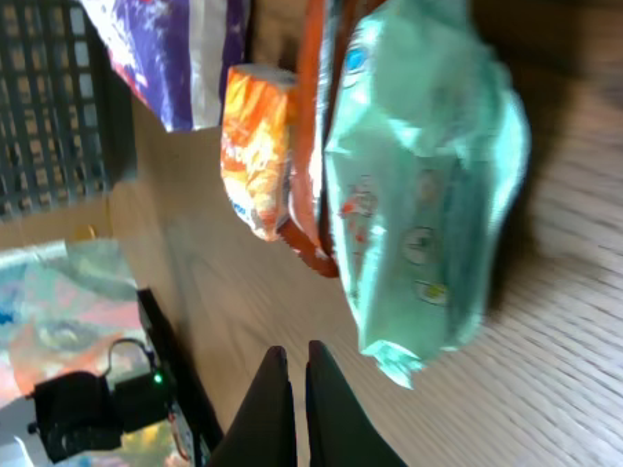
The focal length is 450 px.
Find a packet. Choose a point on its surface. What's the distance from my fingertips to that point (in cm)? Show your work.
Where the fingertips would meet: at (284, 381), depth ≈ 9.5 cm
Packet: at (425, 157), depth ≈ 10.8 cm
Forward = object depth - fingertip depth = 10.8 - 9.5 = 1.3 cm
Right of the fingertips ≈ 3.4 cm
Down from the fingertips ≈ -4.9 cm
Distance = √(forward² + right² + down²) = √(1.3² + 3.4² + (-4.9)²) = 6.1 cm
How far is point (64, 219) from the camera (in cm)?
98.3
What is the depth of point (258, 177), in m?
0.202
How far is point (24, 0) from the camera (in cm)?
47.4
